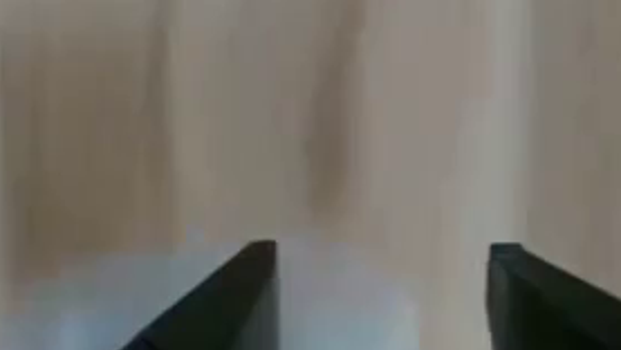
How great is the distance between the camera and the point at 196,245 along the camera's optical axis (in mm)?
187

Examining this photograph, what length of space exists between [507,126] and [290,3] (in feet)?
0.220

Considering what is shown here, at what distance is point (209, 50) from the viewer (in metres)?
0.182

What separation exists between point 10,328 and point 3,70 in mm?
64

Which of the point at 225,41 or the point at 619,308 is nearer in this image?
the point at 619,308

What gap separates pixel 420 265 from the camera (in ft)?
0.643

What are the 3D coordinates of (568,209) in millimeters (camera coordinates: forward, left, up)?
(200, -71, -10)

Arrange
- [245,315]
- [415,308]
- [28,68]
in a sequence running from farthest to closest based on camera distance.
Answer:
[415,308] > [28,68] > [245,315]

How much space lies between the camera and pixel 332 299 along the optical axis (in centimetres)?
19.4

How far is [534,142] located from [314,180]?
6.1 centimetres

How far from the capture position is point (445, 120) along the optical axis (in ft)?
0.631

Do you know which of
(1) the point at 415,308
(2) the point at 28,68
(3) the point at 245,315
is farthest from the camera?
(1) the point at 415,308

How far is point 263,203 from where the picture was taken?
0.188 meters

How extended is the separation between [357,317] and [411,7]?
8.3 cm

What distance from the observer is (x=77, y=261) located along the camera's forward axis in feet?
0.601

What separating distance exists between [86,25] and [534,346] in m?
0.134

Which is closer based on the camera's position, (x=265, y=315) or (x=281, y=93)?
(x=265, y=315)

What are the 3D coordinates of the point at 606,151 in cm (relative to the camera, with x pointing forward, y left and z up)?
(20.0, -8.2, 0.7)

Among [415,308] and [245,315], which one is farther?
[415,308]

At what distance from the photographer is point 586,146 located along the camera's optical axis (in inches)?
7.82

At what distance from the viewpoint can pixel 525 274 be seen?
0.307 feet

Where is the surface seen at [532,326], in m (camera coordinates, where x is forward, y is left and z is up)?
(0.088, -0.027, -0.018)

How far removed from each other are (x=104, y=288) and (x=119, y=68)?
5.5cm
